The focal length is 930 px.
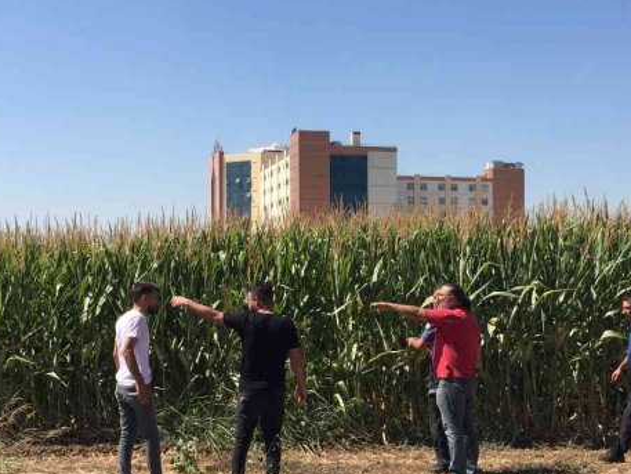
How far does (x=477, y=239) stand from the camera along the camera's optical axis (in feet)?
36.4

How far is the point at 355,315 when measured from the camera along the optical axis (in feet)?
35.3

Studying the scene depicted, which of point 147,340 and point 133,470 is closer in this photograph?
point 147,340

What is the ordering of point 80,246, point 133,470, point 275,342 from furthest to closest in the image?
point 80,246 > point 133,470 > point 275,342

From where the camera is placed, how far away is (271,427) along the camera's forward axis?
7714 mm

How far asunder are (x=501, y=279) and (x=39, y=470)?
555 centimetres

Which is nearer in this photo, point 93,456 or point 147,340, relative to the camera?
point 147,340

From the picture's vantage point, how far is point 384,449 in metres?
10.5

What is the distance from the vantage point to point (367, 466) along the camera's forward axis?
31.8 feet

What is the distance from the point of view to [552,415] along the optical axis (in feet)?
35.2

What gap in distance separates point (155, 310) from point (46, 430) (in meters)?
1.93

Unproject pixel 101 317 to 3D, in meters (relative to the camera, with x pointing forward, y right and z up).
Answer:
(10.89, -2.50, -0.94)

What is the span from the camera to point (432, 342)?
29.4 feet

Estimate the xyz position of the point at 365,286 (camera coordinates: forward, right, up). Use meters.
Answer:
(10.81, 0.58, -0.58)

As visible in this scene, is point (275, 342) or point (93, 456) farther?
point (93, 456)

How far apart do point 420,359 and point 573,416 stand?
1.95 meters

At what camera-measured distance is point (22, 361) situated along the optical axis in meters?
10.7

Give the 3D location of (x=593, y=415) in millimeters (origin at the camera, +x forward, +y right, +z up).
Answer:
(10749, 3229, -2075)

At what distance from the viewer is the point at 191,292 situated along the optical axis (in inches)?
438

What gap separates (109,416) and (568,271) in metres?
5.60

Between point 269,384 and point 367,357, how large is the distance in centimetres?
313

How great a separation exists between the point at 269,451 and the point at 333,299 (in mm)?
3365

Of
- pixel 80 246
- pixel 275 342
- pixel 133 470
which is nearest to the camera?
pixel 275 342
